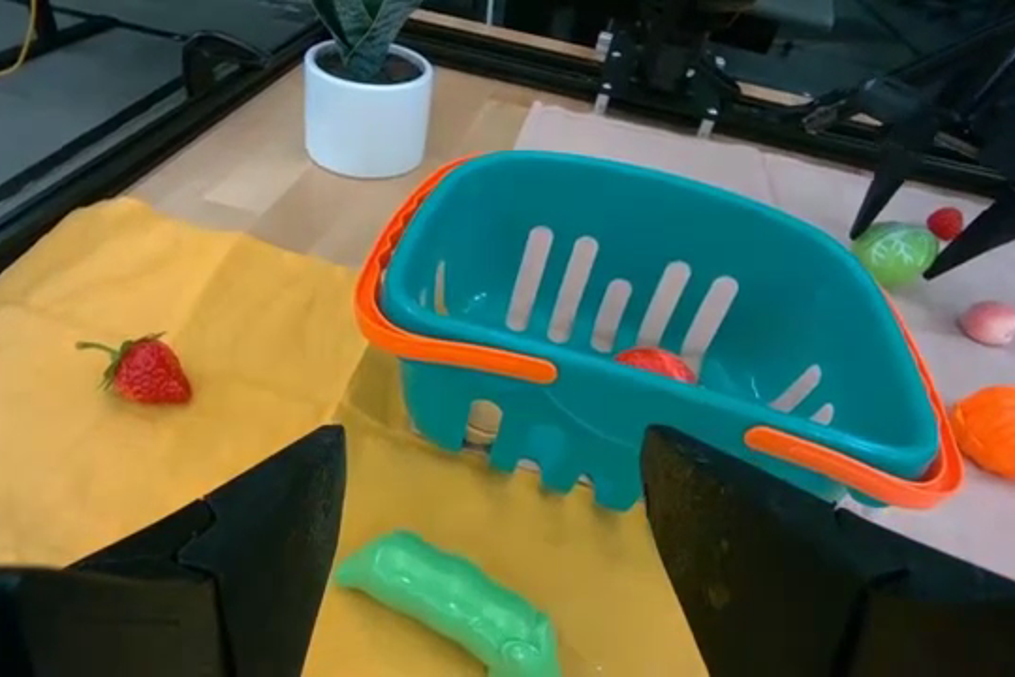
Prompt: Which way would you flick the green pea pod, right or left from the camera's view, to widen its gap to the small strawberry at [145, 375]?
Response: Right

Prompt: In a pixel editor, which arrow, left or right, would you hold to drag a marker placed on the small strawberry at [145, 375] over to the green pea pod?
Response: Right

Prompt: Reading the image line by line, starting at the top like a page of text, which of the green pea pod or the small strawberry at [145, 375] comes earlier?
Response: The small strawberry

